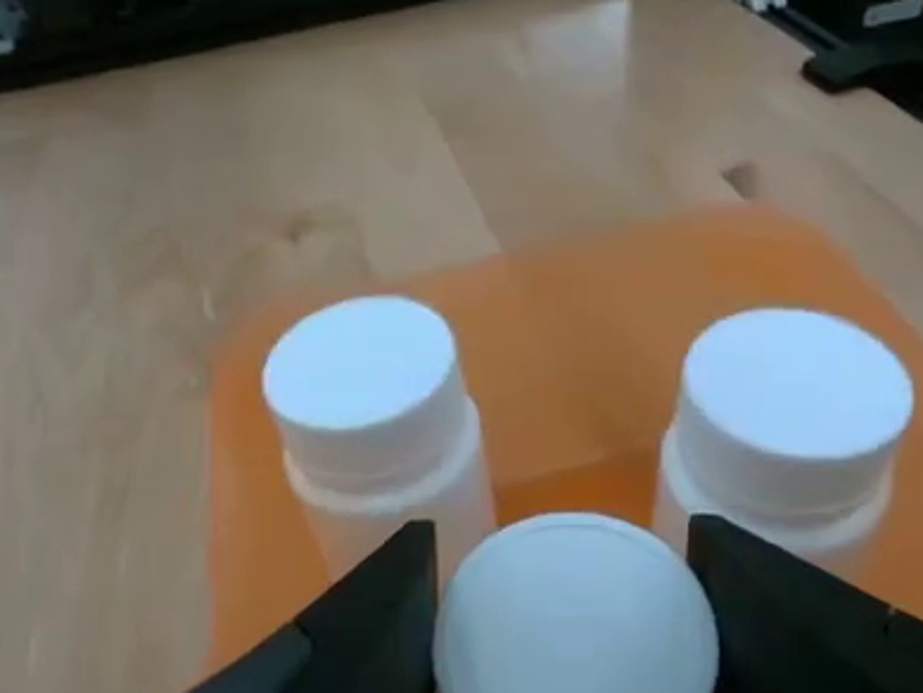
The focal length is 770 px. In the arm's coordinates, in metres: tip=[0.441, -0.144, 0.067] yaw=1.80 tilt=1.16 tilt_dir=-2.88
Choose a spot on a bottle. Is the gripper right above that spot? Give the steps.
Bottle: pixel (575, 646)
Going straight down, the gripper lands at: (556, 543)
Gap right in the picture ≈ 0.001 m
Gap up in the picture ≈ -0.023 m
Picture right, in the arm's axes = (cos(yaw), sin(yaw)) = (cos(1.80), sin(1.80)) = (-0.227, 0.974)
Picture up, in the arm's axes = (-sin(yaw), cos(yaw)) = (-0.974, -0.227)
Move = gap right × picture right + gap up × picture up = 0.001 × (-0.227, 0.974) + (-0.023) × (-0.974, -0.227) = (0.022, 0.006) m
Goal = tip + move = (0.441, -0.144) + (0.022, 0.006) = (0.463, -0.138) m
Distance to move = √(0.022² + 0.006²) = 0.023 m
Lined up (within 0.02 m)? 0.023 ≥ 0.02, so no
